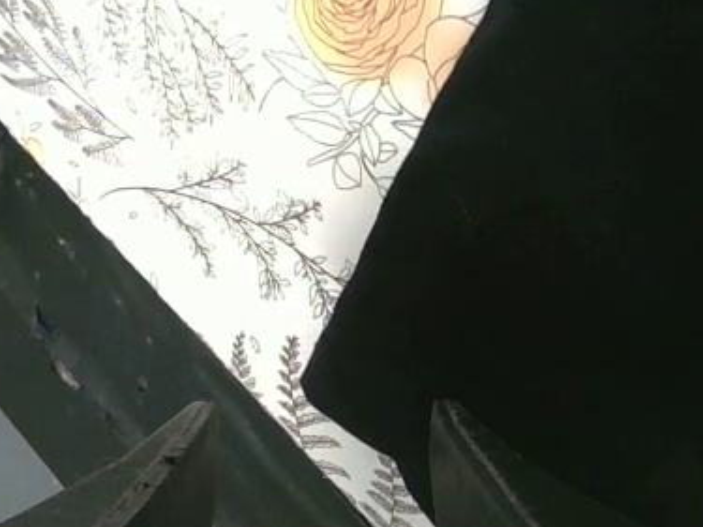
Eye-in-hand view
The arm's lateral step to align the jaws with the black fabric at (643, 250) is 6.2 cm to the right.
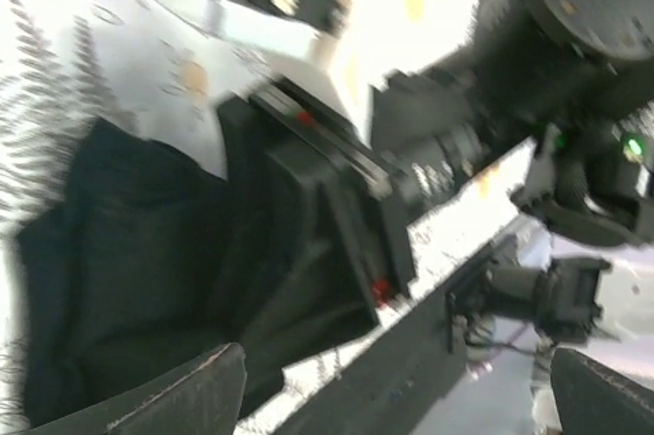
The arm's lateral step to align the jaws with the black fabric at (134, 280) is 10.3 cm to the left.
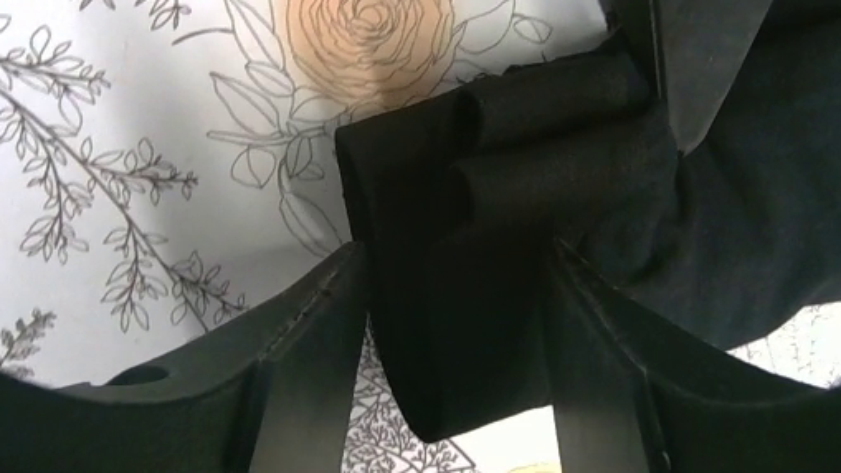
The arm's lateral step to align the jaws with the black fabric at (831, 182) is 10.4 cm to the right.
